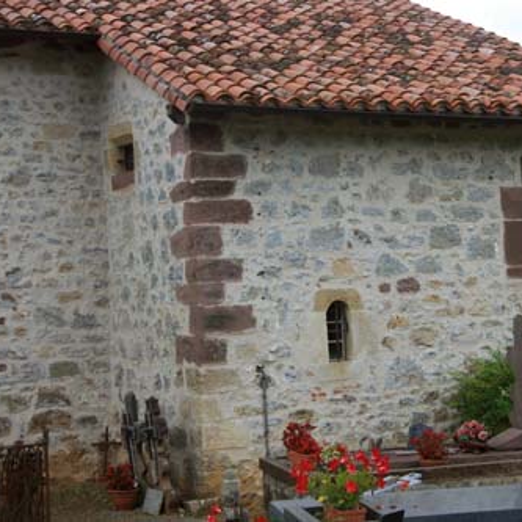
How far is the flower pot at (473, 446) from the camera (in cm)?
1033.6
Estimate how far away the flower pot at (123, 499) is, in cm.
1071.9
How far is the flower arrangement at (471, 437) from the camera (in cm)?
1041.4
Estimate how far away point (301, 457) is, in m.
9.578
